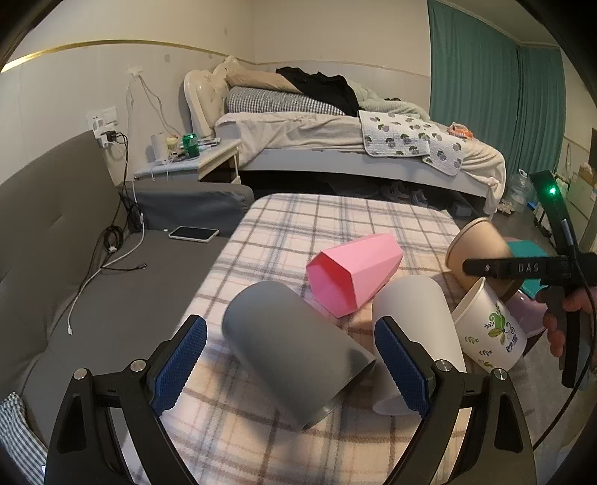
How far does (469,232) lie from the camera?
0.204 metres

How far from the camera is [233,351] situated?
6.14 inches

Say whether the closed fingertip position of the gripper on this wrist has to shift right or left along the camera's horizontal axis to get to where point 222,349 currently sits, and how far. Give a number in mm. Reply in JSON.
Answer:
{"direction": "left", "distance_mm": 61}

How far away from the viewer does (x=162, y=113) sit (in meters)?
0.938

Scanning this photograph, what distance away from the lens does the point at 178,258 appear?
1.993 ft

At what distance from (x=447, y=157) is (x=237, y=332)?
4.766 feet

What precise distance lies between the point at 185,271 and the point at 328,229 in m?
0.411

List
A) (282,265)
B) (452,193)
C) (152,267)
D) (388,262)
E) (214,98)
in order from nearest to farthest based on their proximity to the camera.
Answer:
(388,262), (282,265), (152,267), (214,98), (452,193)

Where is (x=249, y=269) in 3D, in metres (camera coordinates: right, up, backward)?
(-0.050, -0.017, -0.279)

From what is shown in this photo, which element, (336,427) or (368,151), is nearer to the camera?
(336,427)

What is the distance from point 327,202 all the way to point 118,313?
55.9 centimetres

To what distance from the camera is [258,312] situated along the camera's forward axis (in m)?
0.148

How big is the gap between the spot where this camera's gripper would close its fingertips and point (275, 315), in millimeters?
17

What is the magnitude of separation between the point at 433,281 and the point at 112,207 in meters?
0.903

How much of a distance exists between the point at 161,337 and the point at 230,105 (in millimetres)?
1491

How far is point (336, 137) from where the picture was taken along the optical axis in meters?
1.165

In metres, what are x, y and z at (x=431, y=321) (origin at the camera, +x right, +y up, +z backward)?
(0.097, -0.045, -0.133)

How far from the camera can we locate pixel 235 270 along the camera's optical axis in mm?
277

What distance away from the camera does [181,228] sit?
720 millimetres

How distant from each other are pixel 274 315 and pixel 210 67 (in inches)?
74.90

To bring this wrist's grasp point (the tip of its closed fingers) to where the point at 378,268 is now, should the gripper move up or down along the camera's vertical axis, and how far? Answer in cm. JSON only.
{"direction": "up", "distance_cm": 2.3}

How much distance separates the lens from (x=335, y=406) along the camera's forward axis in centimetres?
15.0

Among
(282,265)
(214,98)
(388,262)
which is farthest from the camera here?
(214,98)

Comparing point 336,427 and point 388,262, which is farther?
point 388,262

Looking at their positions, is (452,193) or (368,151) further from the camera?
(452,193)

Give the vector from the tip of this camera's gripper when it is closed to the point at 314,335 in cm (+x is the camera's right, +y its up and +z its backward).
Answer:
(1.5, -1.3, 0.0)

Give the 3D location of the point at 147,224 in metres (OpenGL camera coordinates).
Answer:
(-0.534, 0.117, -0.736)
